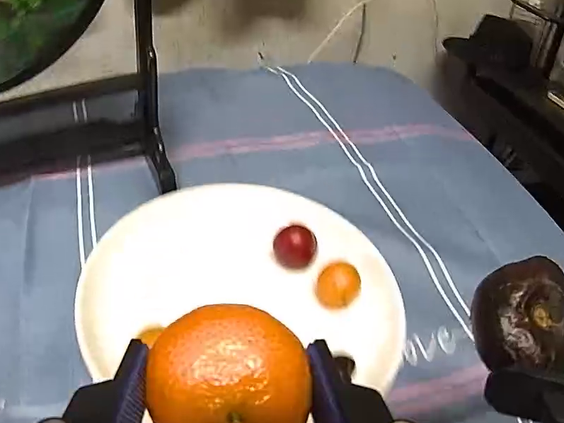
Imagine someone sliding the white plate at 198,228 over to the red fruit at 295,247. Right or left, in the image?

Right

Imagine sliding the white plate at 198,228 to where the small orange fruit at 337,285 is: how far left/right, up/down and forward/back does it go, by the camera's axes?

Right: 11.4 centimeters, then down: 4.6 centimeters, then back: 5.9 centimeters

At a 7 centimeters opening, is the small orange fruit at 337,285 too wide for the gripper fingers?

Nope

